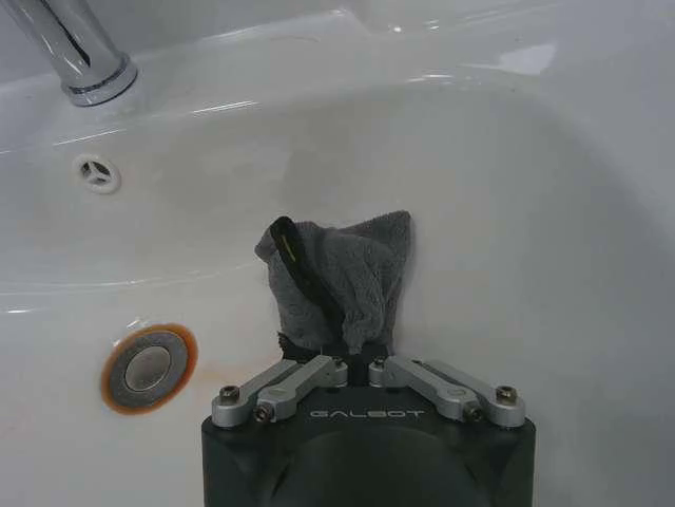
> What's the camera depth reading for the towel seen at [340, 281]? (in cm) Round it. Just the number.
21
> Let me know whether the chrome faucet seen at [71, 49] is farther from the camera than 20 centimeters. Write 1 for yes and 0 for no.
1
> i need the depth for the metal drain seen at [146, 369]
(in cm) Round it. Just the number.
28
